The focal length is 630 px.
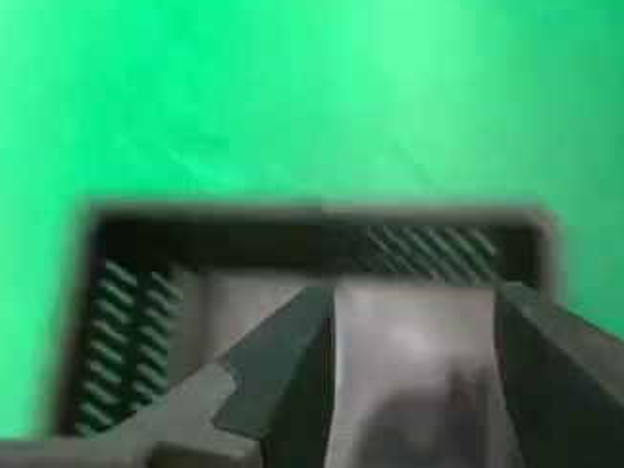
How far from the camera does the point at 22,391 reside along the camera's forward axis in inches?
11.42

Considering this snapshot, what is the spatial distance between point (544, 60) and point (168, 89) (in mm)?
175

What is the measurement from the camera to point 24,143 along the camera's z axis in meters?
0.32

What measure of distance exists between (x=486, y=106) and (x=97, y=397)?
19.2 centimetres

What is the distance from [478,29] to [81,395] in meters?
0.22

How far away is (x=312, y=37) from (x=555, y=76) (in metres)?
0.11

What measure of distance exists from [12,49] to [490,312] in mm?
277

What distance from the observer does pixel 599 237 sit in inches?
9.31

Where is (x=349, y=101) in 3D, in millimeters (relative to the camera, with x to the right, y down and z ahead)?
(17, -60, 278)

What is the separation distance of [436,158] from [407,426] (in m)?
0.11

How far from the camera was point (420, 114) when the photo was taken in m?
0.27

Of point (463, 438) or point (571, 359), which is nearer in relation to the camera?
point (571, 359)

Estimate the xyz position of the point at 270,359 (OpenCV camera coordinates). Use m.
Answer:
(-0.005, 0.015, 0.076)

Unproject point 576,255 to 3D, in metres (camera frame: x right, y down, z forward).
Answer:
(0.104, 0.008, 0.238)

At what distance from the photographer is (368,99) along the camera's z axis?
0.905 ft

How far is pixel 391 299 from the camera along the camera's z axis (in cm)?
25.2

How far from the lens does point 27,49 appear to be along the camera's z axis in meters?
0.33

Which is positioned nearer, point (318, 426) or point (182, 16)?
point (318, 426)

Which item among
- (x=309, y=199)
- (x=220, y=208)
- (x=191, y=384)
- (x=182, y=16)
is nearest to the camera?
(x=191, y=384)

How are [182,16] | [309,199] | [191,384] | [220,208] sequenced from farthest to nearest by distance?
1. [182,16]
2. [309,199]
3. [220,208]
4. [191,384]

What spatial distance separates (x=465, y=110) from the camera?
262mm

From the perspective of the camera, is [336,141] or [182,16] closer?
[336,141]

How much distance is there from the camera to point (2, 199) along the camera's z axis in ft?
1.04
